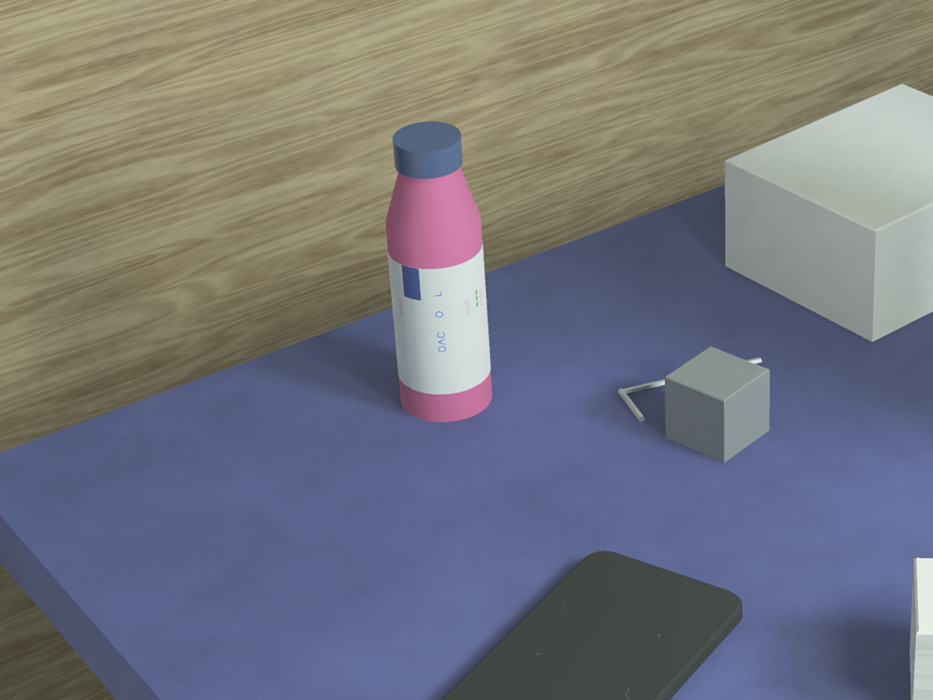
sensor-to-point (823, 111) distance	176.9 centimetres
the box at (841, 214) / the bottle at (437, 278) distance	19.9 centimetres
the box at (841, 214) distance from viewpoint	112.6 centimetres
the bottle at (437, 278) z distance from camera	106.6 centimetres
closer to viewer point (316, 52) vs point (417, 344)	point (417, 344)
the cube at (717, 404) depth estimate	105.0 centimetres
